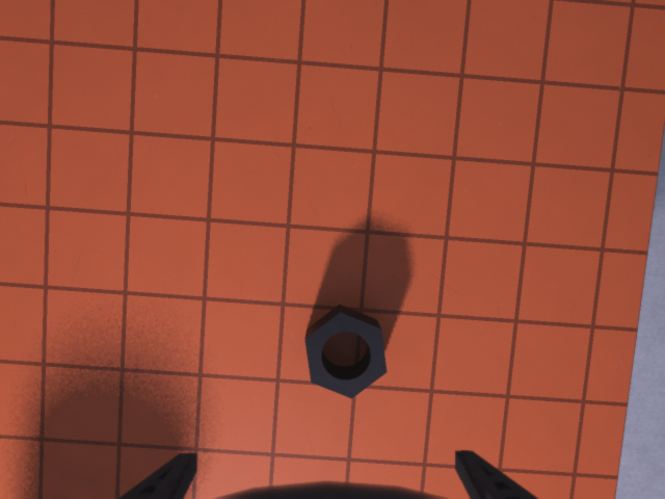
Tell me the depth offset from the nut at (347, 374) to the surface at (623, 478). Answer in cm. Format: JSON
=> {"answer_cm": 84.6}
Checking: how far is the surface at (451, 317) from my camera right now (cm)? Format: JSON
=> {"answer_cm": 25.5}
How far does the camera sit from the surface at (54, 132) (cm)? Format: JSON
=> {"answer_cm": 24.4}
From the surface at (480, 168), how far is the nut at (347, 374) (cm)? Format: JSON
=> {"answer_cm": 12.8}
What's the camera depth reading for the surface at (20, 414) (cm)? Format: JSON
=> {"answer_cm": 25.7}
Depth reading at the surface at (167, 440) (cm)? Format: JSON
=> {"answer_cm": 25.9}
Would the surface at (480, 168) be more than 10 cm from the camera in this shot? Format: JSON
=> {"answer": true}
